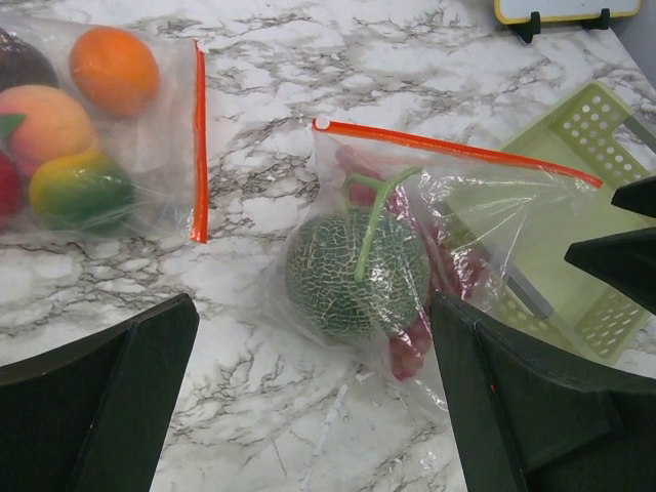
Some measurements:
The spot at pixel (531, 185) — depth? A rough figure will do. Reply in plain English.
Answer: From the viewpoint of this photo, the spot at pixel (531, 185) is 31 centimetres away.
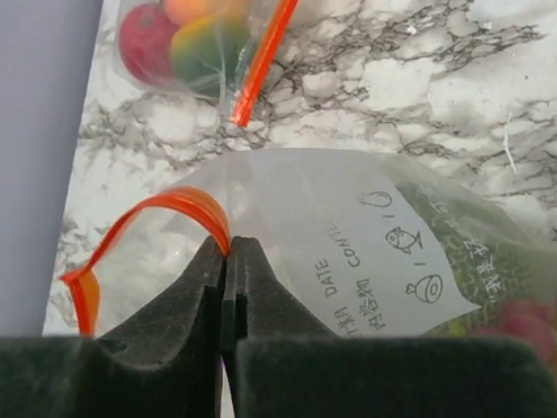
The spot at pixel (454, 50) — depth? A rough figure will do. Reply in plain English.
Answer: From the viewpoint of this photo, the spot at pixel (454, 50) is 36 centimetres away.
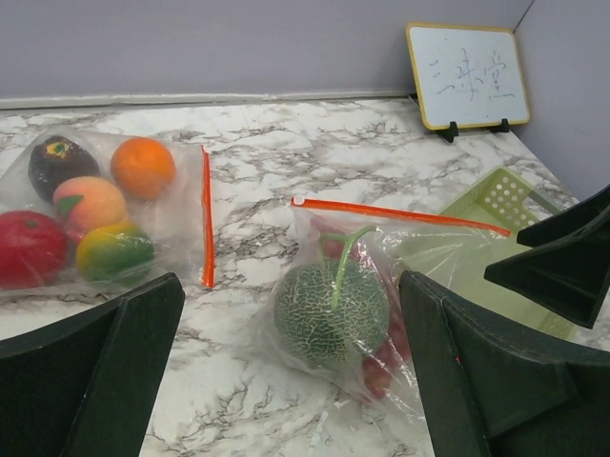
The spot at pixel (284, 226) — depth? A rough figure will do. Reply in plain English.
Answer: From the viewpoint of this photo, the spot at pixel (284, 226) is 53 centimetres away.
